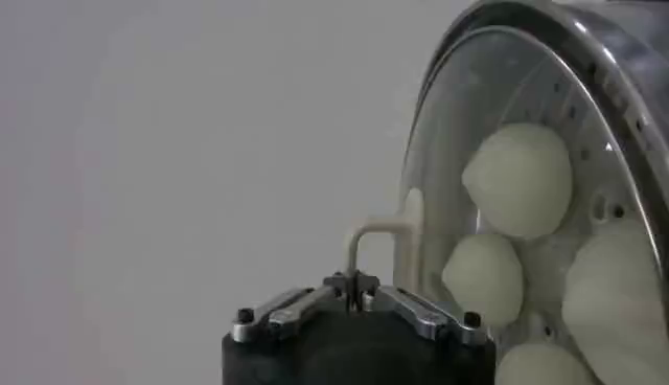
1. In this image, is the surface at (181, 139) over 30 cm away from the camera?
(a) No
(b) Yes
(b)
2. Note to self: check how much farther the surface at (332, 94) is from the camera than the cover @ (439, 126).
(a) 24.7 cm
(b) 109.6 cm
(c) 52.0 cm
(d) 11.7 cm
(a)
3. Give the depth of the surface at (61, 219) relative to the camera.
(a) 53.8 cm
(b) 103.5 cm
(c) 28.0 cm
(a)
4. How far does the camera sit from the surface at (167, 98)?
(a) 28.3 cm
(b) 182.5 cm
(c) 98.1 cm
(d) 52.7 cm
(d)
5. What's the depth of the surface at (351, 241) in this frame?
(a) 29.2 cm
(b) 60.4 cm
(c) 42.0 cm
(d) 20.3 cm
(d)
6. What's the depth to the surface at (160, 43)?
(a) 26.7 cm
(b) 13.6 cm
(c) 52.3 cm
(c)
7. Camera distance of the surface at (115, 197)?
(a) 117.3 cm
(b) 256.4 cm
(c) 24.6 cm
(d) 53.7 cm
(d)
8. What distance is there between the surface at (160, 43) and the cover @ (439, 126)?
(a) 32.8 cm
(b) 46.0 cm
(b)
